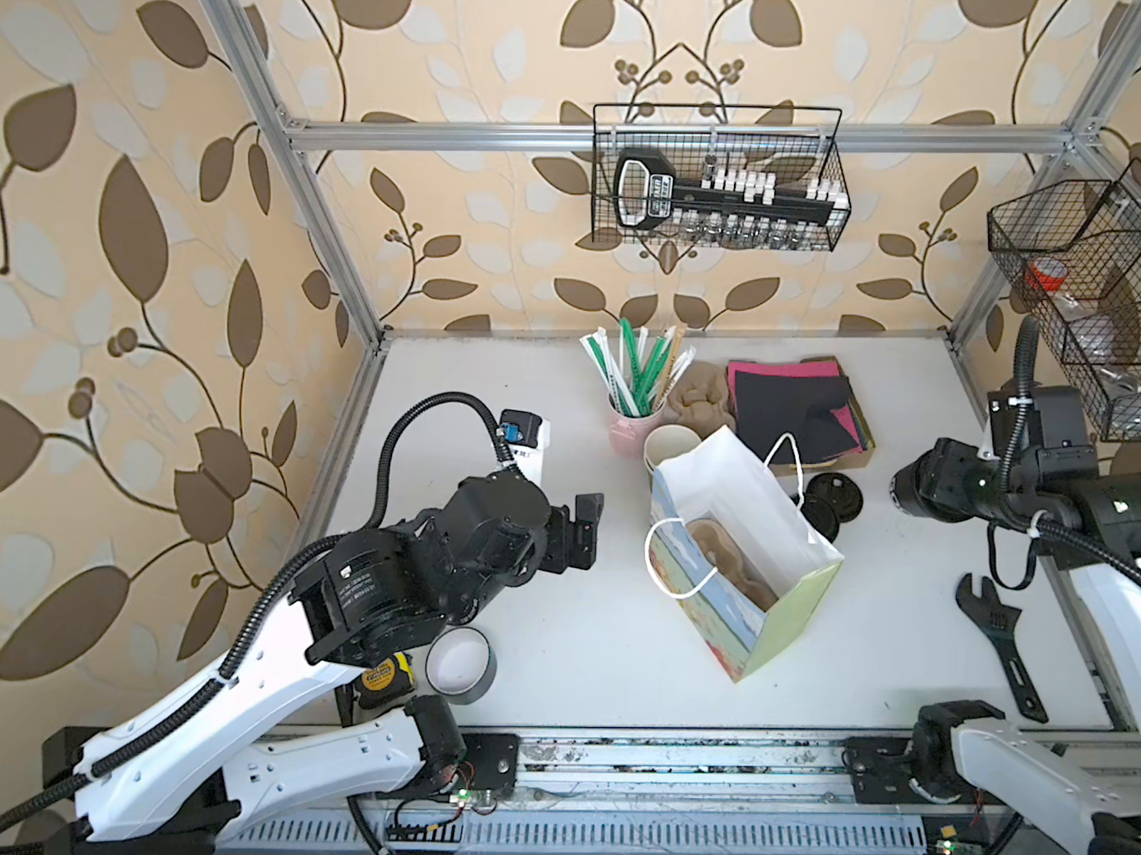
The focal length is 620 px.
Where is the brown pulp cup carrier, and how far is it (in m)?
(722, 550), 0.905 m
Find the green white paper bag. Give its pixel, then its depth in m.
(748, 562), 0.876 m
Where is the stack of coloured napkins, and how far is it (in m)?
(786, 412), 1.019 m
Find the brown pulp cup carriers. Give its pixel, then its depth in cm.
(701, 404), 104.8 cm
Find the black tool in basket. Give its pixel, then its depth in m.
(646, 191), 0.857 m
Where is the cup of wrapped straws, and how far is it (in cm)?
(636, 371), 99.0 cm
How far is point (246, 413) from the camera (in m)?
0.873
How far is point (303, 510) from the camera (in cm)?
104.2
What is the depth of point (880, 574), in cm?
93.3
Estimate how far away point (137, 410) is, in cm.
68.8
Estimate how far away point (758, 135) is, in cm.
91.2
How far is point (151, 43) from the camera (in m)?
0.708
